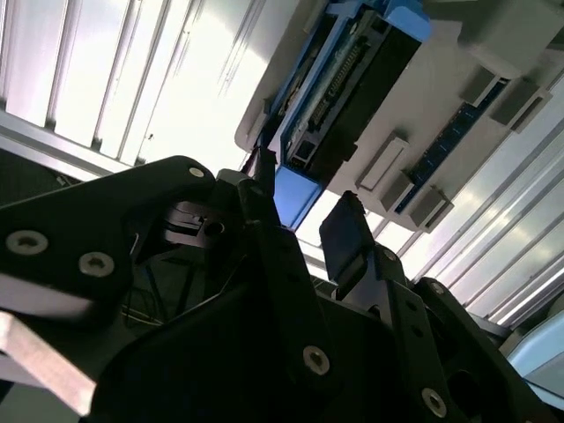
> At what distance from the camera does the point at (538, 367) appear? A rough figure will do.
0.42 metres
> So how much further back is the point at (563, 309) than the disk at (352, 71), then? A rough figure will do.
0.24 metres
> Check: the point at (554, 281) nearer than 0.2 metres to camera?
No
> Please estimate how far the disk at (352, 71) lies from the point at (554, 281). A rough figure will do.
0.42 metres
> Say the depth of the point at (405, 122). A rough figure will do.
0.30 metres
